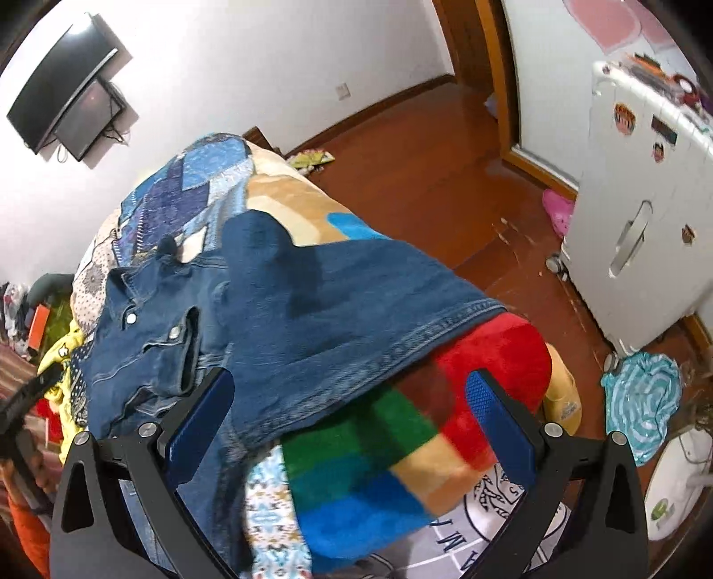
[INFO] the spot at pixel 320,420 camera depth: 15.5 cm.
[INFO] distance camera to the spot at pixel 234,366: 19.2 cm.
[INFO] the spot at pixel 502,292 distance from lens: 70.0 cm.
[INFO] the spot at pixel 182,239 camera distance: 42.1 cm.
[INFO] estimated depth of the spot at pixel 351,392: 15.6 cm.
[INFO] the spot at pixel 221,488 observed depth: 14.7 cm.
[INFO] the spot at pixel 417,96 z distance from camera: 151.8 cm.
